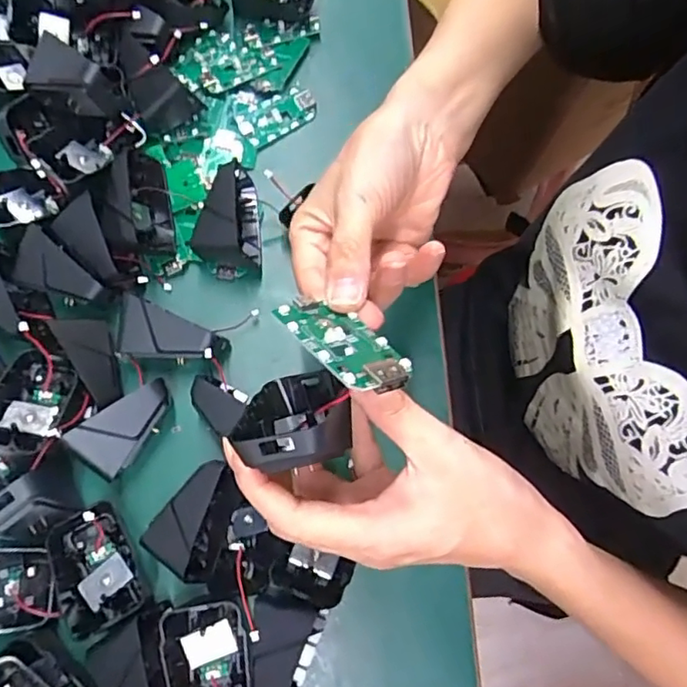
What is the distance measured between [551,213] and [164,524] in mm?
283

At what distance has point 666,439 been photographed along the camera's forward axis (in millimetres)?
259

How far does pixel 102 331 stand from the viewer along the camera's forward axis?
1.219ft

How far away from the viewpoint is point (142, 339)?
1.190 ft

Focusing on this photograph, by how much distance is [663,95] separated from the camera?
267 mm

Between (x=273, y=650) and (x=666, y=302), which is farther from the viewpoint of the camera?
(x=273, y=650)

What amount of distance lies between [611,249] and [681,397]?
0.256ft

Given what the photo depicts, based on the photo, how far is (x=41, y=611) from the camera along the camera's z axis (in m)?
0.330

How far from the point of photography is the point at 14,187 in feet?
1.321

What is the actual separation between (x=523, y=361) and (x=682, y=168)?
166 millimetres

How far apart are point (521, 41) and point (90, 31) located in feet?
0.999

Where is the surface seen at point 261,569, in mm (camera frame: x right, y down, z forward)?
(-50, 139, 355)

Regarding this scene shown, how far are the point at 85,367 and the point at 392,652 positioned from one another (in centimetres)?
25.5

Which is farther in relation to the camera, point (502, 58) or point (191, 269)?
point (191, 269)

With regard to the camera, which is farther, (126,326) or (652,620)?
(126,326)

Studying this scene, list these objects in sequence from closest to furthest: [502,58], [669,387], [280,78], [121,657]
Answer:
1. [669,387]
2. [121,657]
3. [502,58]
4. [280,78]

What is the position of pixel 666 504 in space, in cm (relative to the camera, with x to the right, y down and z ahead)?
(14.5, 7.3, 26.0)

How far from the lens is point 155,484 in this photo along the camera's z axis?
0.391 m

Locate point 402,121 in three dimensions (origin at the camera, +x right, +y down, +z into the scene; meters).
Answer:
(0.028, -0.105, 0.274)

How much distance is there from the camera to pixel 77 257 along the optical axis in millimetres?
381

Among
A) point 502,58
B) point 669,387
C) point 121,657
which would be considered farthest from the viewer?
point 502,58

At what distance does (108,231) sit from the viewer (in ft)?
1.250

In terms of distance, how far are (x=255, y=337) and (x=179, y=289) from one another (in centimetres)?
6.5
